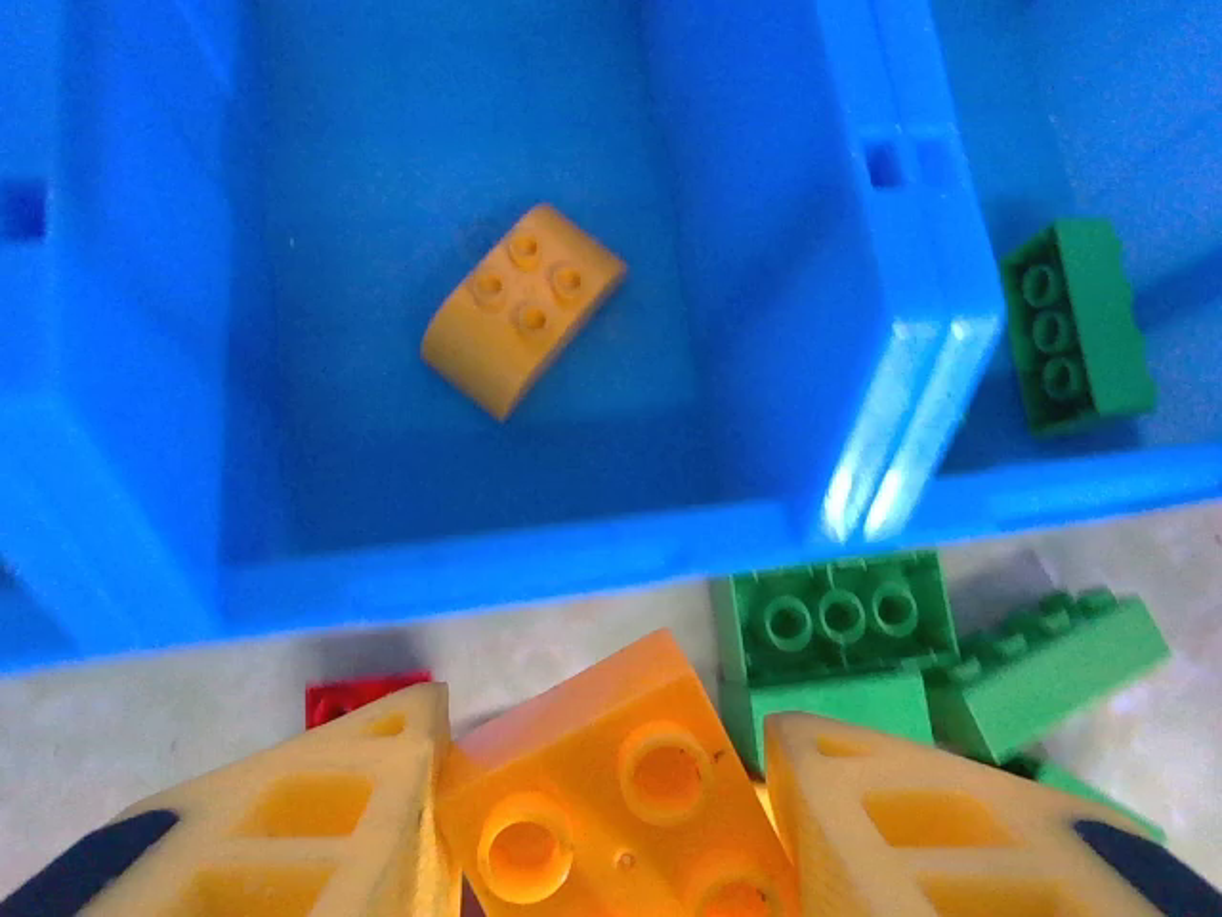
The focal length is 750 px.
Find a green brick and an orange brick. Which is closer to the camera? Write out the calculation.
Green brick: pixel (1081, 327), depth: about 22.5 cm
Orange brick: pixel (629, 812), depth: about 8.0 cm
Compare the depths: 8.0 < 22.5
Closer to the camera: orange brick
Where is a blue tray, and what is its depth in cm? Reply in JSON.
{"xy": [476, 564], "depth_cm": 16.4}
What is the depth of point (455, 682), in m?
0.212
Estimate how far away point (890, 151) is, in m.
0.137
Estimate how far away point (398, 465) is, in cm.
22.0
